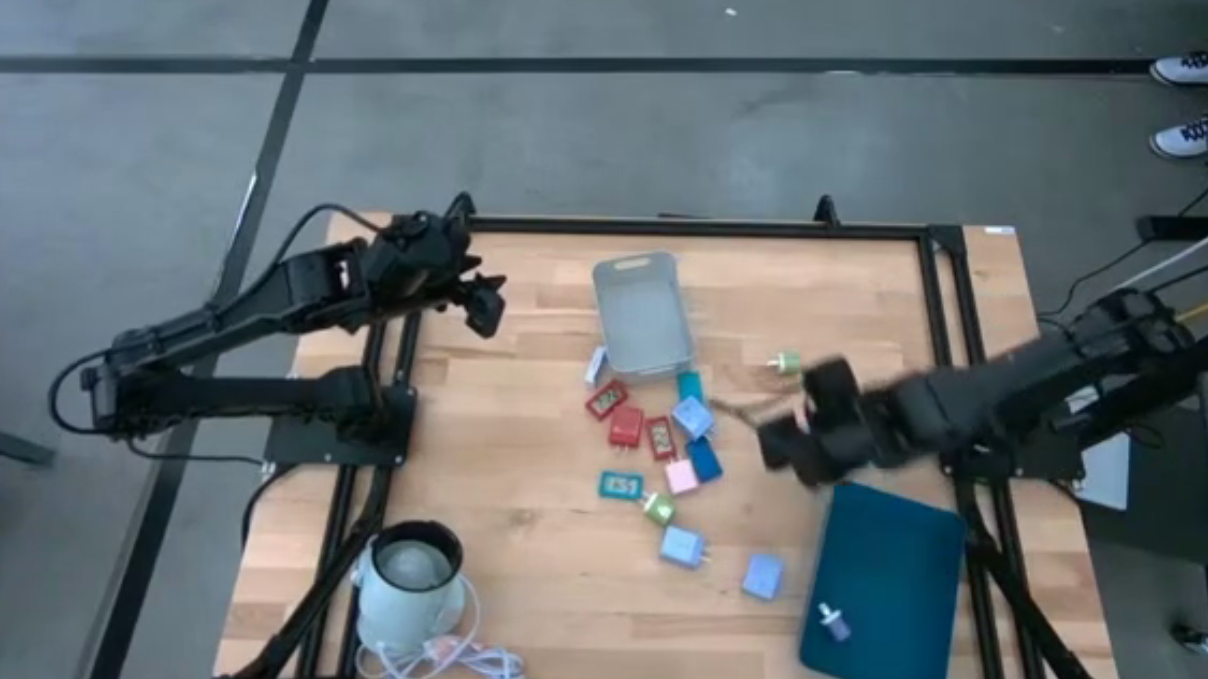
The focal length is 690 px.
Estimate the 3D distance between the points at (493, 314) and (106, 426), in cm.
41.7
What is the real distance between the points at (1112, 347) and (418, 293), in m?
0.711
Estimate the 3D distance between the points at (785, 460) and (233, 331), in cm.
60.0
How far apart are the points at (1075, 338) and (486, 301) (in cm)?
61.6
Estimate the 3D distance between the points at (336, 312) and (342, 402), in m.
0.242
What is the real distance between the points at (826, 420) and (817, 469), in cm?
11.8
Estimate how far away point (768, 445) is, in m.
0.789
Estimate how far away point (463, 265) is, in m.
0.895
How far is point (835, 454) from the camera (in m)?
0.669
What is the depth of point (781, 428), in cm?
78.9
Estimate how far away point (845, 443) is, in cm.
67.9
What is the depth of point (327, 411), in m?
0.896
